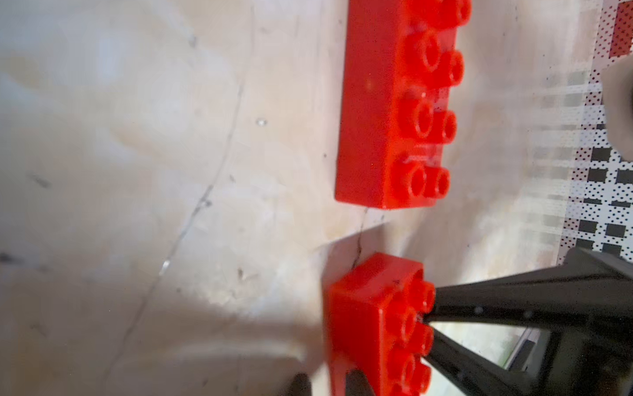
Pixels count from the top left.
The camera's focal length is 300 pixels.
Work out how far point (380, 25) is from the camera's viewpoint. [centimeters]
Approx. 7.8 cm

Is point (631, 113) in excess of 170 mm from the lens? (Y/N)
N

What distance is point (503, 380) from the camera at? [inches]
Approx. 4.4 in

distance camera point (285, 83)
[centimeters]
Approx. 7.5 cm

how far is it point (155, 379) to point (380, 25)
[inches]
Approx. 3.7 in

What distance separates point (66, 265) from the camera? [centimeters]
Approx. 5.0 cm

